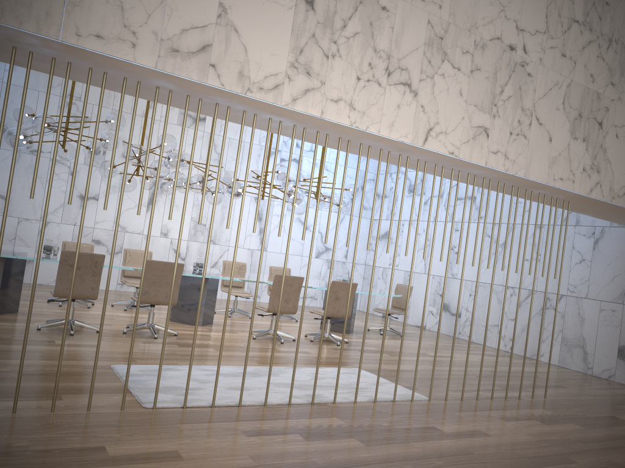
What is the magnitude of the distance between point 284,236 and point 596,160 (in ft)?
26.6

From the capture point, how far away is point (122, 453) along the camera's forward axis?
328cm

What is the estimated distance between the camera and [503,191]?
20.0 ft

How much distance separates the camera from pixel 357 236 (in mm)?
5087

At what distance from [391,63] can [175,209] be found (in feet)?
26.6

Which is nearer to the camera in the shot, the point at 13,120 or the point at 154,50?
the point at 154,50

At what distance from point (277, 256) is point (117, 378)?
8549mm

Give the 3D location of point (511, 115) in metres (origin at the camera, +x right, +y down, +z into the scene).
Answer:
(2.09, -1.25, 5.70)

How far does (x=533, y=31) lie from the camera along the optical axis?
5.83 m

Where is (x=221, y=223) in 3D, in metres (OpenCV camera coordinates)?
(-2.12, -0.25, 12.56)

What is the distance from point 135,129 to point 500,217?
8.24 meters

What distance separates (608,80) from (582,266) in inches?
154

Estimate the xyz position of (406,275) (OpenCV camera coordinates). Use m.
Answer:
(2.31, 1.01, 13.24)

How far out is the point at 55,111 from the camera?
422 inches

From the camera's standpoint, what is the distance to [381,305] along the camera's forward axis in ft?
45.6

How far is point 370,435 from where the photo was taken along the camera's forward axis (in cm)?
428

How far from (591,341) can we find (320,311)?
460 cm

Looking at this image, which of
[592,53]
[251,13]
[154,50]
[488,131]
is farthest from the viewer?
[592,53]

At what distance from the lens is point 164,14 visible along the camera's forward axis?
3.83 metres

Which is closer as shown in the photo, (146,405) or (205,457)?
(205,457)

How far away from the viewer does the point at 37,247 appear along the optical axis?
1064 cm

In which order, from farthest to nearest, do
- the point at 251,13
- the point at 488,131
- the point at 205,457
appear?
the point at 488,131 → the point at 251,13 → the point at 205,457

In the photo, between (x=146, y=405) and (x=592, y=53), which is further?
(x=592, y=53)
